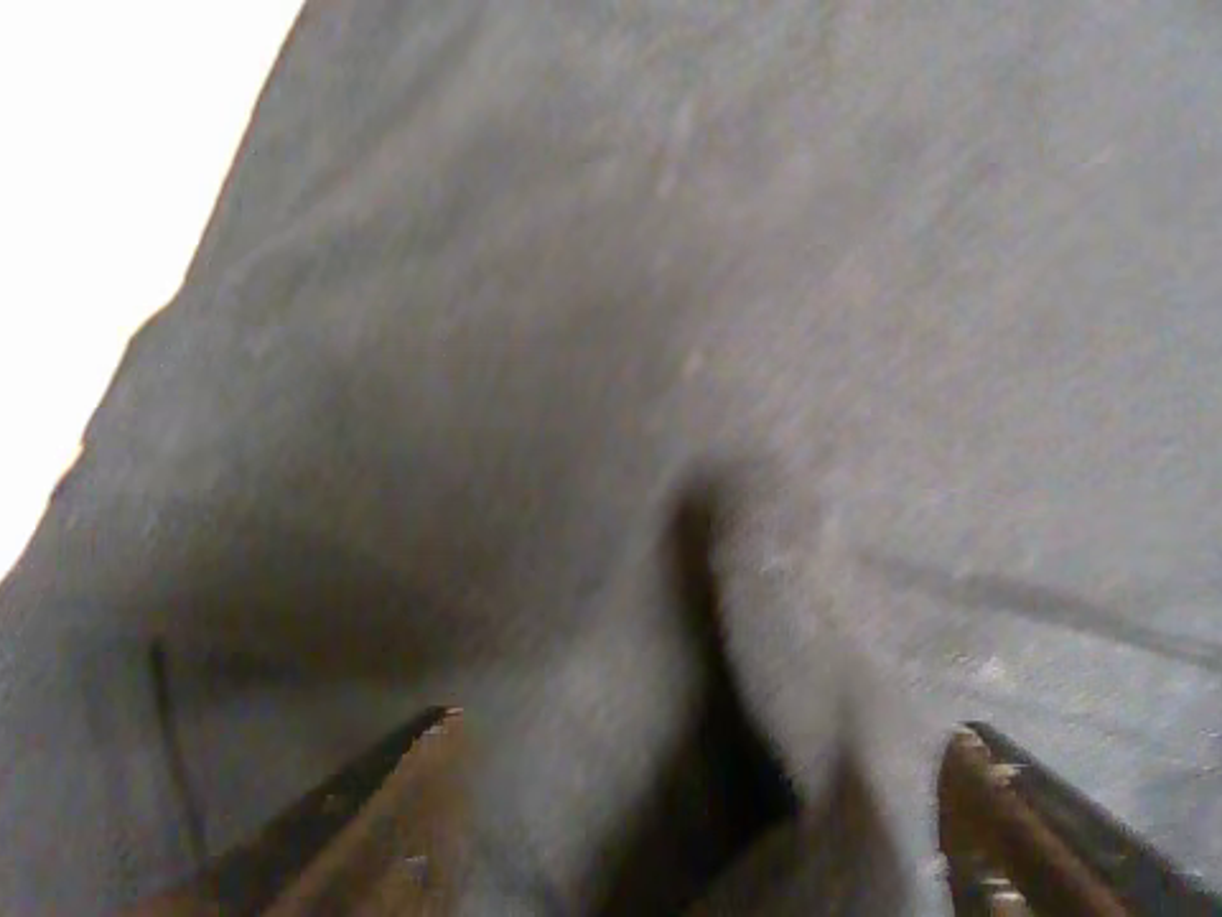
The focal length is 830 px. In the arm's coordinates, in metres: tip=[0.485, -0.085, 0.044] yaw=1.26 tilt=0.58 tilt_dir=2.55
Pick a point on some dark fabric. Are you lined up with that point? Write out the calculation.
Dark fabric: at (795, 380)
Going straight down, the gripper lands at: (653, 684)
Error right in the picture ≈ 0.026 m
Error up in the picture ≈ 0.053 m
Picture right, in the arm's axes = (cos(yaw), sin(yaw)) = (cos(1.26), sin(1.26)) = (0.306, 0.952)
Picture up, in the arm's axes = (-sin(yaw), cos(yaw)) = (-0.952, 0.306)
Move = error right · picture right + error up · picture up = 0.026 · (0.306, 0.952) + 0.053 · (-0.952, 0.306) = (-0.042, 0.041) m
Target = tip + move = (0.485, -0.085) + (-0.042, 0.041) = (0.443, -0.044) m
Length of the move = √((-0.042)² + 0.041²) = 0.059 m
Lined up (within 0.02 m)? 0.059 ≥ 0.02, so no
